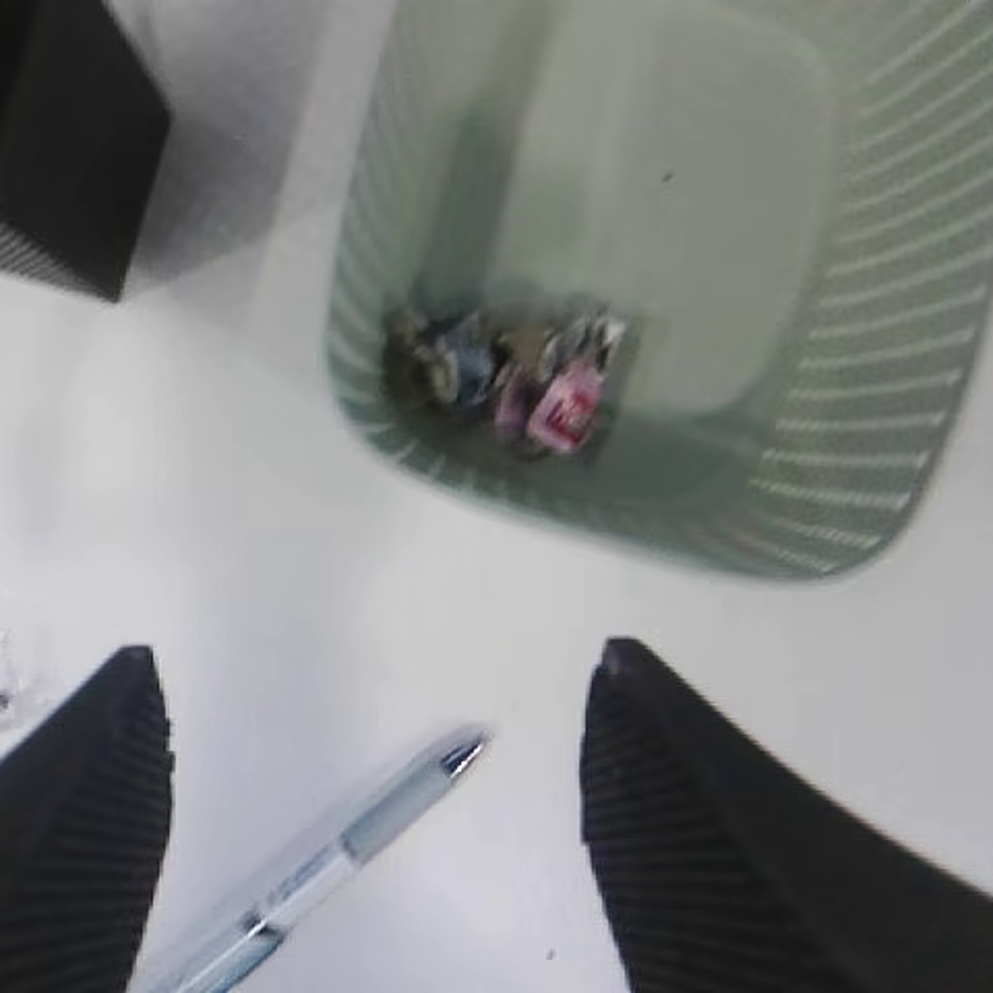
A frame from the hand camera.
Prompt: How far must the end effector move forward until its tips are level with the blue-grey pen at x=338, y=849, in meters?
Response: 0.137 m from the fingertips.

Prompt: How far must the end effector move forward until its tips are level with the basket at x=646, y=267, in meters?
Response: 0.224 m from the fingertips.

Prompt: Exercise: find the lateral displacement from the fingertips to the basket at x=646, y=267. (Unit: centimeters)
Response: 9.3 cm to the right.

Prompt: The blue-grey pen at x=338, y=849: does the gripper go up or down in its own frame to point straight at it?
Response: The gripper should go down.

